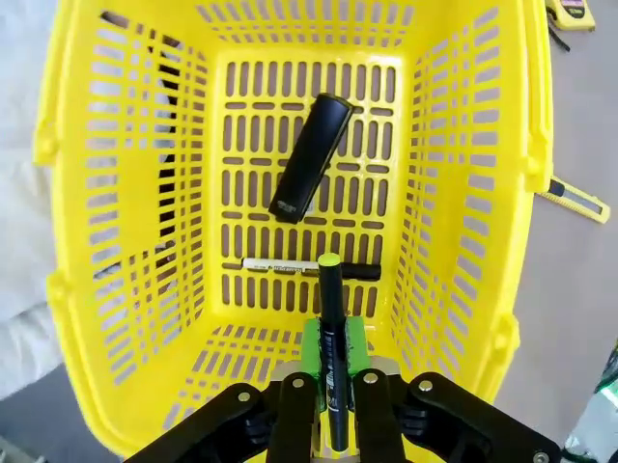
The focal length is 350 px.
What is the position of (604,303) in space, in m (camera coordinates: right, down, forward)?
(0.387, 0.089, 0.330)

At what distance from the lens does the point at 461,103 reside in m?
0.195

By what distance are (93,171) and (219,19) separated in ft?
0.522

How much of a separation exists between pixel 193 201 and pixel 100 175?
12.4cm

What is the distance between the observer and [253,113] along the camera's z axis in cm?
31.4

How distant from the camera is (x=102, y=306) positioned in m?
0.201

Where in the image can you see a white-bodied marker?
(309,267)

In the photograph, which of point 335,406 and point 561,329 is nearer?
point 335,406

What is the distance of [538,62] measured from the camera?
0.121 m

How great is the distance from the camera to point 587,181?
11.84 inches

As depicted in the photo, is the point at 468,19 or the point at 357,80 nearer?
the point at 468,19

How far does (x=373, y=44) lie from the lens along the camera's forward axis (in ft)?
0.902

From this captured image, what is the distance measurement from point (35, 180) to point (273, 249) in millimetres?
276

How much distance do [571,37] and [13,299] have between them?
0.668 metres

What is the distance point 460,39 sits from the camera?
0.187m

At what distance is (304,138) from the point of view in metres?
0.270

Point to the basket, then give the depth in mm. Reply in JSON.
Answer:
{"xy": [126, 193], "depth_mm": 218}

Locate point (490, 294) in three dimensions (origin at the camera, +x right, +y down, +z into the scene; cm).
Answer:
(9.3, 3.0, 16.0)

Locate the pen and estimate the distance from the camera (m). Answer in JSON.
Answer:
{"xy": [330, 348], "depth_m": 0.141}

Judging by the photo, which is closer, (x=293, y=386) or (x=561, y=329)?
(x=293, y=386)
